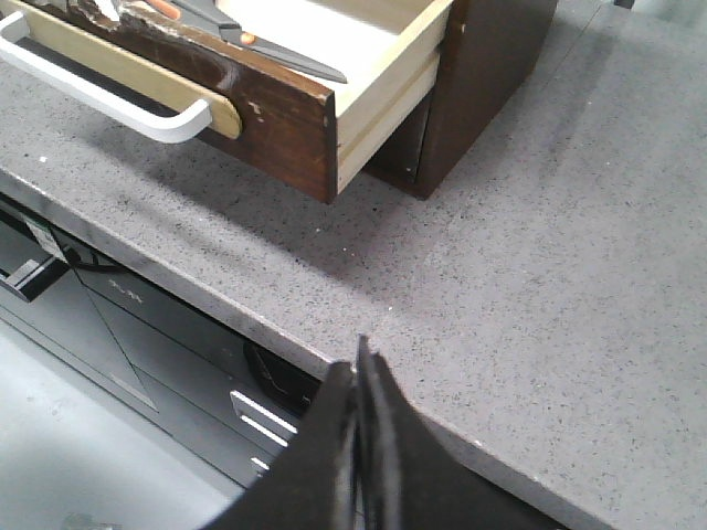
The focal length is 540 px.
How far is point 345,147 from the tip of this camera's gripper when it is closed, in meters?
0.209

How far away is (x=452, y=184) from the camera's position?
0.489 metres

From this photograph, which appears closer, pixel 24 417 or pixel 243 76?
pixel 243 76

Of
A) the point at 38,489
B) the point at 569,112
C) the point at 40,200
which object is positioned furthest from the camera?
the point at 38,489

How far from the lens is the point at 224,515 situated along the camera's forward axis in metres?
0.064

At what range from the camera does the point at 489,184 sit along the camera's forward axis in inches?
19.34

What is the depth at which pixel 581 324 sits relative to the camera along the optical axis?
406 millimetres

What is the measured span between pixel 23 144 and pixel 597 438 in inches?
20.71

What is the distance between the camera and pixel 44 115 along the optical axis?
1.723ft

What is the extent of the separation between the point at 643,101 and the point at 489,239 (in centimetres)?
27.5

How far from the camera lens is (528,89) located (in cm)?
58.2

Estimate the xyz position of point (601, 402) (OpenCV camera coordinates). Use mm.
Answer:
(169, 101, 369)

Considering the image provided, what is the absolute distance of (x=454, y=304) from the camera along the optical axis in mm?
411

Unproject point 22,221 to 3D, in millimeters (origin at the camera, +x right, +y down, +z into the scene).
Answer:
(-380, -36, 637)

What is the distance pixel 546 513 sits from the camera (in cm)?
35.6

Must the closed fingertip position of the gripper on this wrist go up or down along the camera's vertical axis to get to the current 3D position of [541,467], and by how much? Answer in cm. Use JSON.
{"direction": "down", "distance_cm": 10.2}

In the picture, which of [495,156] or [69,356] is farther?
[69,356]

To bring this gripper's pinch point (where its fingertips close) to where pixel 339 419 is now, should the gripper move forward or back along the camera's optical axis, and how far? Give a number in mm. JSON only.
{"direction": "back", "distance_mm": 29}

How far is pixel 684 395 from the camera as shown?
0.374m

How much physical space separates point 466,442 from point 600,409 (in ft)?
0.309

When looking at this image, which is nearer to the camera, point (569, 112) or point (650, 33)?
point (569, 112)

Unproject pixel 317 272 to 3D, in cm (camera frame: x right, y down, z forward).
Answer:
(-2.6, 1.6, 42.6)

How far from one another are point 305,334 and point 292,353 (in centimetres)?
2.8

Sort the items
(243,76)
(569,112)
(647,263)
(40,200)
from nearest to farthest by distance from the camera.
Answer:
(243,76) → (647,263) → (40,200) → (569,112)

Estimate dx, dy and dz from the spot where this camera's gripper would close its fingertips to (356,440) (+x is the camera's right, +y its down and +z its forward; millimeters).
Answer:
(-2, -2, -29)

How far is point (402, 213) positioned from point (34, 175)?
32.1 centimetres

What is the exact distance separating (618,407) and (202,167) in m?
0.382
